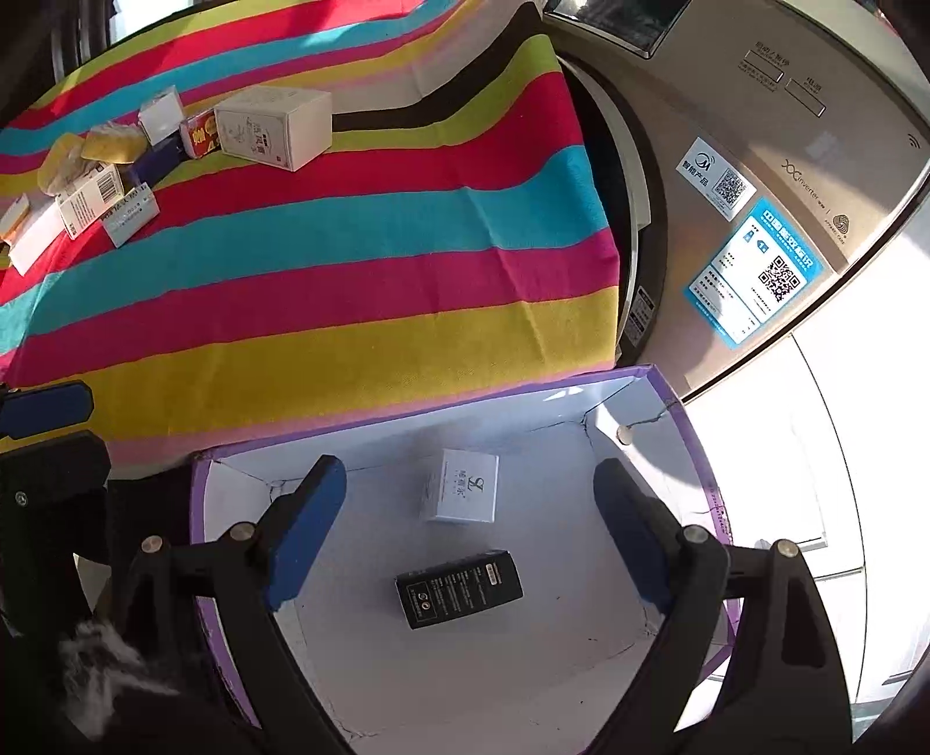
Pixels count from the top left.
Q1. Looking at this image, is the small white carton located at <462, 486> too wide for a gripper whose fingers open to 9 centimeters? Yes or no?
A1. no

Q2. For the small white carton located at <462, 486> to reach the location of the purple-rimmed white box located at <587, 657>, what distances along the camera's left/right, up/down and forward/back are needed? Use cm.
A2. right 10.6 centimeters; down 18.5 centimeters; forward 2.0 centimeters

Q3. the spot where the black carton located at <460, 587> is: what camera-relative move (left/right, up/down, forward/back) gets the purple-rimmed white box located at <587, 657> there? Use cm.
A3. left 10.9 centimeters; up 10.5 centimeters; back 1.2 centimeters

